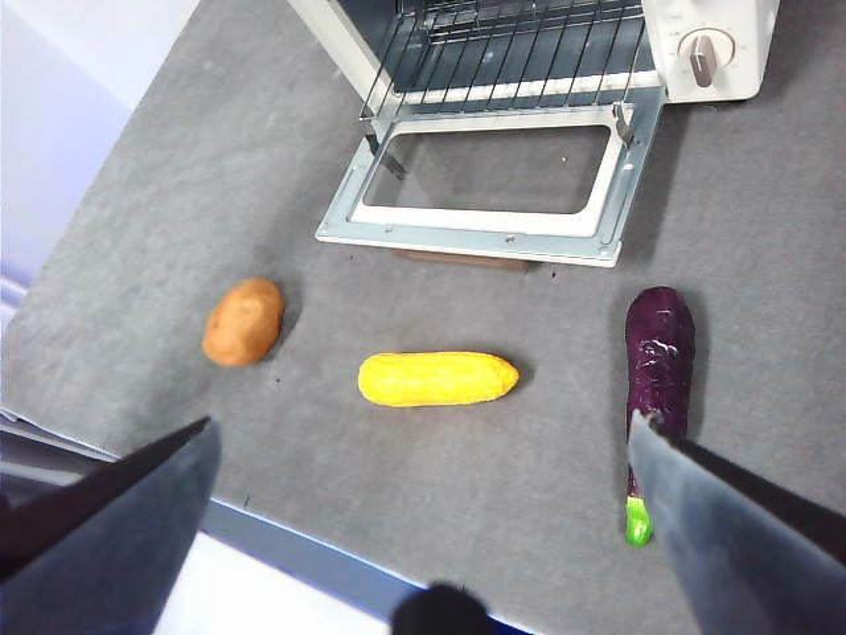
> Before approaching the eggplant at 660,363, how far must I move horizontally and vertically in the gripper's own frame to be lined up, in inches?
Move 5.7 inches to the right and 3.7 inches down.
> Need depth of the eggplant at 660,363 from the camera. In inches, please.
It's roughly 15.0 inches from the lens.
